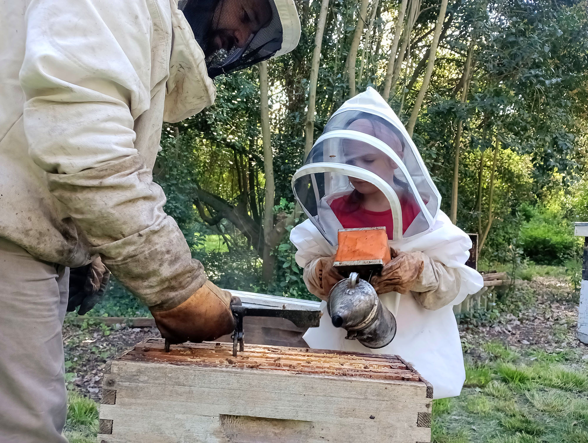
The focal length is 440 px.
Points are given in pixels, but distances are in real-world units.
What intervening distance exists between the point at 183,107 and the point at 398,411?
3.80ft

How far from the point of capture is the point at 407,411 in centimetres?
113

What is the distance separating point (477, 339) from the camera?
5.30m

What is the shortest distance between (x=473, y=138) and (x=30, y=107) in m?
5.69

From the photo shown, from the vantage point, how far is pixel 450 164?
657 centimetres

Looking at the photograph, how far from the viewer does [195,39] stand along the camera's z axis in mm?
1684

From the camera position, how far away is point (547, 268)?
914 cm

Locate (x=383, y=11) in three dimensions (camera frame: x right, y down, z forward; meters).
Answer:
(1.21, -2.83, 5.98)

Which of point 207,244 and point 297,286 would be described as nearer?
point 297,286

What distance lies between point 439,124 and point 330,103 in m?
1.64

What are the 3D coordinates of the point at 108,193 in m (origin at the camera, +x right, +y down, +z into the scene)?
(-0.43, -0.07, 1.04)

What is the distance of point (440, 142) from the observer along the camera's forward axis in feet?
20.6

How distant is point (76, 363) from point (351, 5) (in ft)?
15.1

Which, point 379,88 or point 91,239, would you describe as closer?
point 91,239

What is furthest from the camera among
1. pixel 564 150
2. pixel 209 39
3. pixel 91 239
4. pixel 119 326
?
pixel 564 150

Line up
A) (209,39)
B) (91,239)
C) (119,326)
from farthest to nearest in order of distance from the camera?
1. (119,326)
2. (209,39)
3. (91,239)

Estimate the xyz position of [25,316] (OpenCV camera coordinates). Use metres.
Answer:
(-0.68, 0.24, 1.13)

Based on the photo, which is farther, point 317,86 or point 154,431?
point 317,86

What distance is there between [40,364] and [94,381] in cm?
284

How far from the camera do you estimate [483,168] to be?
23.7 ft

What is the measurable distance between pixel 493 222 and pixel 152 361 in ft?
23.3

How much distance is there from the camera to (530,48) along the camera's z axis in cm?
532

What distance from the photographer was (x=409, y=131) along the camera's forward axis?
5203 mm
